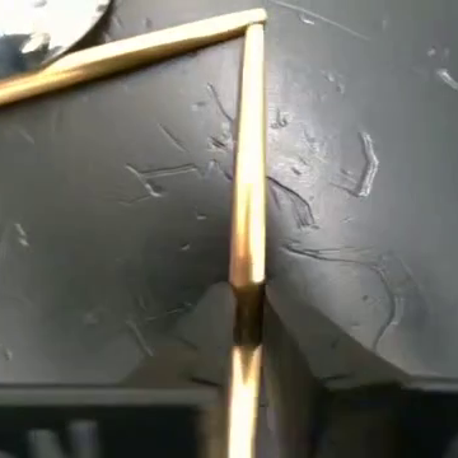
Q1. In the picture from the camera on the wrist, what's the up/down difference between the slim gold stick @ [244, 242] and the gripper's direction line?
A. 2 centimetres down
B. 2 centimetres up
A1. B

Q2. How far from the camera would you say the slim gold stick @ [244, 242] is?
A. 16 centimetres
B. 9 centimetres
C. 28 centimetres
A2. B

